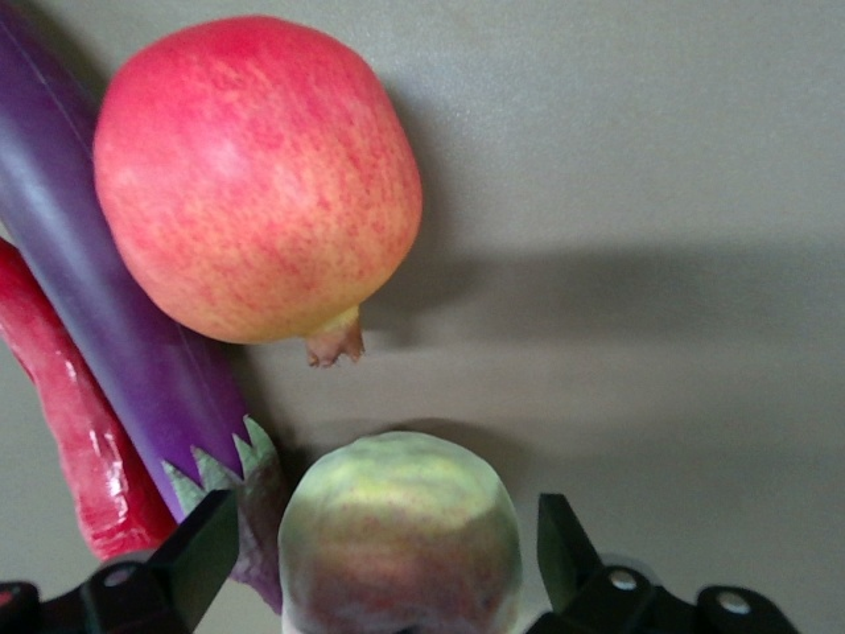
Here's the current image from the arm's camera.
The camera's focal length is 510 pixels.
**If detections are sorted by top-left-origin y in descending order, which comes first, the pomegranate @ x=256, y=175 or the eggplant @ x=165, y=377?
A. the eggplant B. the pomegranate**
A

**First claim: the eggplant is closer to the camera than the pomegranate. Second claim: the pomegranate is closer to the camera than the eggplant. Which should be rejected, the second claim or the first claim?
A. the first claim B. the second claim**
A

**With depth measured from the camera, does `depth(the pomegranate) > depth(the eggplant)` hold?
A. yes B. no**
B

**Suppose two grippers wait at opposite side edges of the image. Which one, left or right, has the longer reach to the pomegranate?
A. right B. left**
A

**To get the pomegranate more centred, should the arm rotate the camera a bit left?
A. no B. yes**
B

